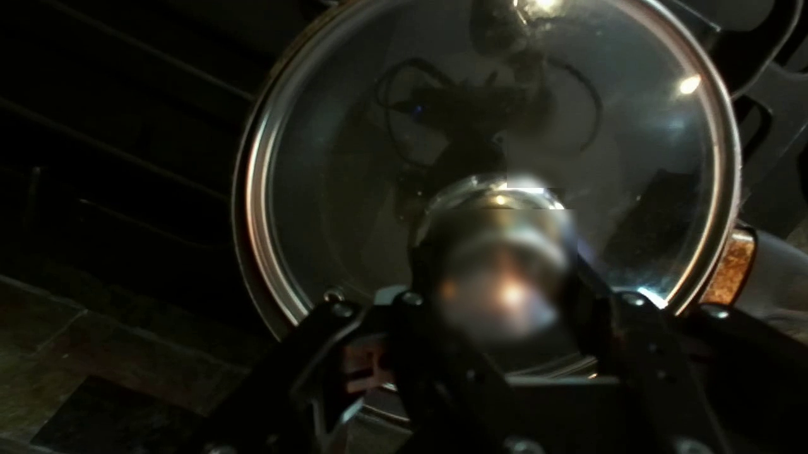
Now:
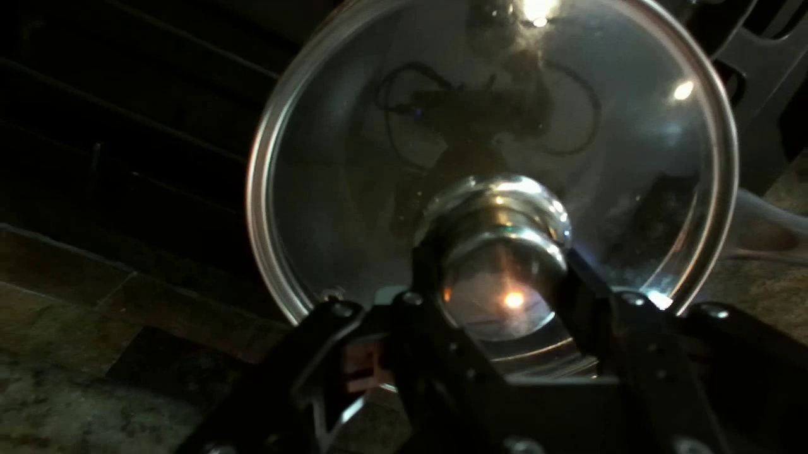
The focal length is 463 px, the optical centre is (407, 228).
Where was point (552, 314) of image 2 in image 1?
moved
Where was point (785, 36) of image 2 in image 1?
out of view
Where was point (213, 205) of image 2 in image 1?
[175, 238]
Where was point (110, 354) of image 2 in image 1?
[42, 412]
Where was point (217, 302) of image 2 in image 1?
[178, 345]
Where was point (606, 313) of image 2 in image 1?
on the gripper
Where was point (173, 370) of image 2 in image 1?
[117, 430]
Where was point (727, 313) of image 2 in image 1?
on the gripper
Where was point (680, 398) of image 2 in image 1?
on the gripper
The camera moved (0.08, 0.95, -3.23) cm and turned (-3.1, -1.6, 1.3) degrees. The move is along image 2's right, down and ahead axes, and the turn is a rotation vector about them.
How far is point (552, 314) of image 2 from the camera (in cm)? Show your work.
Match in image 1: it moved, so can't triangulate
Estimated depth: about 15.3 cm
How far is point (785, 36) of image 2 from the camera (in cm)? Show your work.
Match in image 1: out of view, so can't triangulate
Estimated depth: about 25.0 cm
